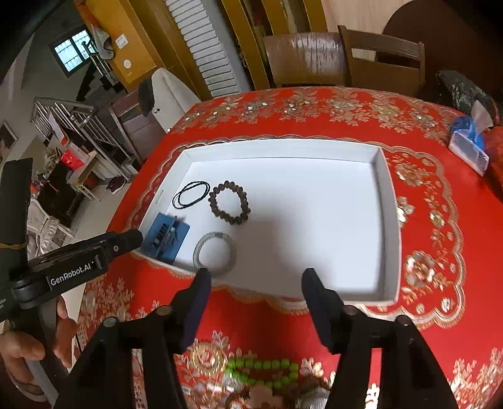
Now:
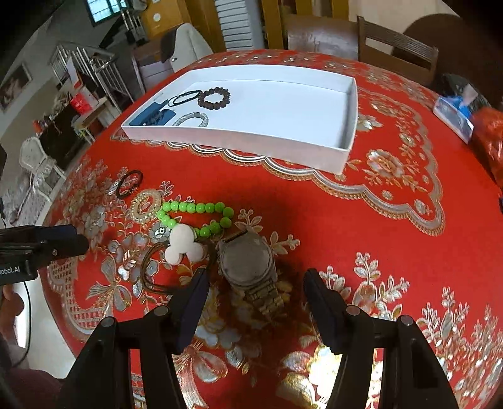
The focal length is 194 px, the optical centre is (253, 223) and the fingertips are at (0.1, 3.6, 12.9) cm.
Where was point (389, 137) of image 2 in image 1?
[421, 225]
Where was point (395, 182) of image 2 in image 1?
[427, 289]
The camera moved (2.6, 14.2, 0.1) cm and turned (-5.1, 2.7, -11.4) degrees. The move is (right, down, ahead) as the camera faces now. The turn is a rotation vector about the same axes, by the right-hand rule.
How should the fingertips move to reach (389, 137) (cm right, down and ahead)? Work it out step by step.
Match in image 1: (421, 225)
Lens distortion: too large to triangulate
Estimated depth ~ 19.1 cm
Right of the camera ~ 17.9 cm
Down from the camera ~ -11.4 cm
From the fingertips = (right, down, depth) - fingertips = (17.9, -11.4, 19.1) - (0.1, 3.6, 12.9) = (17.8, -15.0, 6.2) cm
Between the fingers? no
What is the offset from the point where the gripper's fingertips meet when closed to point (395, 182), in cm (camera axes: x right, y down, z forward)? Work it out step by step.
Match in image 1: (427, 289)
Lens distortion: too large to triangulate
Estimated depth ~ 16.0 cm
Right of the camera ~ 14.9 cm
Down from the camera ~ -4.3 cm
From the fingertips = (right, down, depth) - fingertips = (14.9, -4.3, 16.0) - (0.1, 3.6, 12.9) = (14.8, -7.9, 3.1) cm
Between the fingers? no
